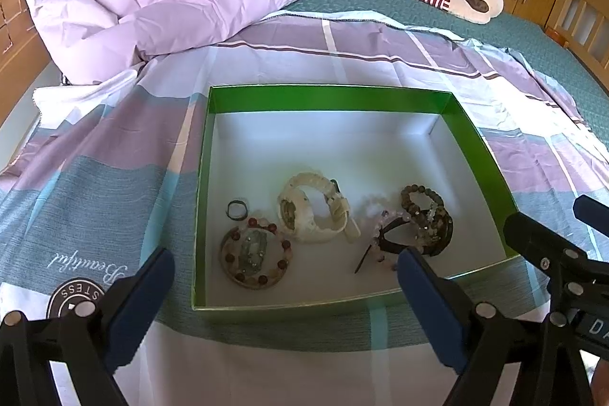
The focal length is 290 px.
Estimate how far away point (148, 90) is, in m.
0.362
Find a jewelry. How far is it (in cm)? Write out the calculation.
Location: (332, 221)
Endpoints: (278, 210), (347, 203)
Apparent span = sqrt((347 - 278)^2 + (210 - 203)^2) = 69 px
Real span ≈ 6.4 cm
Distance = focal length * real span / apparent span = 290 * 6.4 / 69 = 26.9 cm
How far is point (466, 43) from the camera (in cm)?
54.5
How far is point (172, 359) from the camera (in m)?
0.177
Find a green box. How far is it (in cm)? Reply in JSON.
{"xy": [332, 96], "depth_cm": 29.5}
